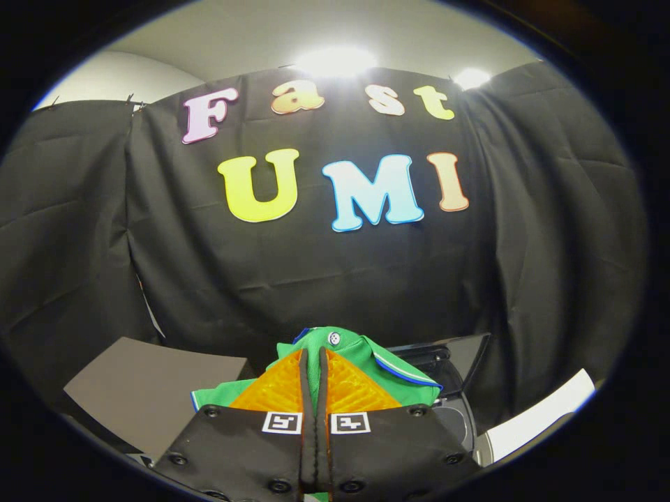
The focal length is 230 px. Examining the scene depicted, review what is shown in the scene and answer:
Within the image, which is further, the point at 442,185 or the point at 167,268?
the point at 442,185

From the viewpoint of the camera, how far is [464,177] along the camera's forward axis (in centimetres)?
89.0

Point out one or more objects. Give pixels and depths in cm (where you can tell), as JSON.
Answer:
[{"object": "flat grey-brown board", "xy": [152, 390], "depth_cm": 20.1}, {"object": "small pale button", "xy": [334, 339]}, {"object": "black cloth booth wall", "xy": [299, 265], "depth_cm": 89.1}]

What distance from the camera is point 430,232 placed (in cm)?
90.9

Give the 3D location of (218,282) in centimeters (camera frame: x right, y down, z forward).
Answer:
(-48.2, 14.5, 85.7)

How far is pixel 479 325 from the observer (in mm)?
996

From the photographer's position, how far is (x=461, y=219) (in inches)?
36.19

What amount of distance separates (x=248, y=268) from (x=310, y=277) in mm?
251

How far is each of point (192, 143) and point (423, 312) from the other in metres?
1.357

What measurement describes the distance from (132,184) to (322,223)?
34.50 inches

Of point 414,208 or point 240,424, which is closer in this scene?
point 240,424

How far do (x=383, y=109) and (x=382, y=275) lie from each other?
2.812 feet

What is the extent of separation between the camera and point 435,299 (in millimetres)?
966

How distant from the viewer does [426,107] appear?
84.0 centimetres

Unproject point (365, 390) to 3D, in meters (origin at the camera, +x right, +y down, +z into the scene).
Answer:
(0.015, 0.071, 0.084)

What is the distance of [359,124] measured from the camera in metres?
0.834

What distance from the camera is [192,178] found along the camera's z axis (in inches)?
30.28
